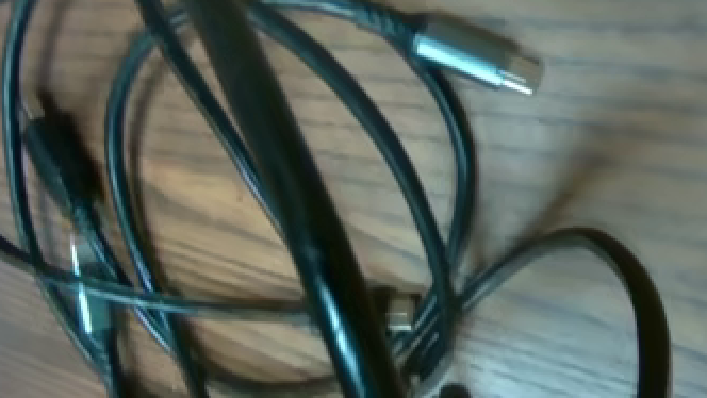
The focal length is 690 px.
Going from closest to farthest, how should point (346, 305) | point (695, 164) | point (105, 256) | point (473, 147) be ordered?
1. point (346, 305)
2. point (695, 164)
3. point (473, 147)
4. point (105, 256)

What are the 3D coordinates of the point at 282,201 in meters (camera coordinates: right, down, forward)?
(-0.007, 0.000, 0.070)

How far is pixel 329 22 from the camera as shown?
0.176 m

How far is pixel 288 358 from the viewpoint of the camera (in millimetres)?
209

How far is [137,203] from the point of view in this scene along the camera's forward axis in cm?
21.8

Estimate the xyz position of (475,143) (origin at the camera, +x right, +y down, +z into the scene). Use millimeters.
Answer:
(30, -14, 168)

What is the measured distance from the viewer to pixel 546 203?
0.164 m

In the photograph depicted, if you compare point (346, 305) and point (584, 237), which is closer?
point (346, 305)

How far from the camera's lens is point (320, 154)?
0.187 m

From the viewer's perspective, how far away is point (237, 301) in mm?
211

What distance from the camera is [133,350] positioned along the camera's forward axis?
0.768ft

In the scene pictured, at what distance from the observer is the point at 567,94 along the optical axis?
0.510 ft

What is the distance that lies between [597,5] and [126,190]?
0.145 metres

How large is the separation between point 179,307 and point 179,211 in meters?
0.029

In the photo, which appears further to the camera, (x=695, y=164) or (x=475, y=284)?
(x=475, y=284)

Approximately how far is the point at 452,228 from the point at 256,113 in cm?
10.8

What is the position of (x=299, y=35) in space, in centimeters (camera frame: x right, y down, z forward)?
(-1.3, -4.1, 17.4)

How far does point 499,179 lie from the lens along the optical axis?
0.168m

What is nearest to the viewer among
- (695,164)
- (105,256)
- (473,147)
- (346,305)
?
(346,305)

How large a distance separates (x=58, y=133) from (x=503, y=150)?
0.137 metres

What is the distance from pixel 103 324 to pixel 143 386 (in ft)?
0.079

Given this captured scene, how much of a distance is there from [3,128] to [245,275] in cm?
9.6

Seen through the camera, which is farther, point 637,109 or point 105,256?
point 105,256
